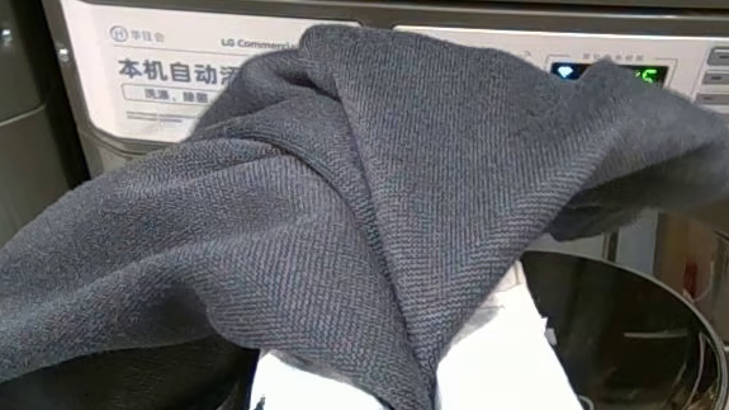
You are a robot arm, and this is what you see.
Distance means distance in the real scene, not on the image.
How far is pixel (x=651, y=321) away from pixel (x=697, y=335)? No need to be exact. Write numbers in words. -> Forty-four millimetres
Say the depth of pixel (x=211, y=8). No need to be exact. Write numbers in words. -> Four hundred ninety-six millimetres
distance pixel (x=689, y=404) and pixel (x=211, y=8)
No need to be exact. Write numbers in words. -> Five hundred ninety-seven millimetres
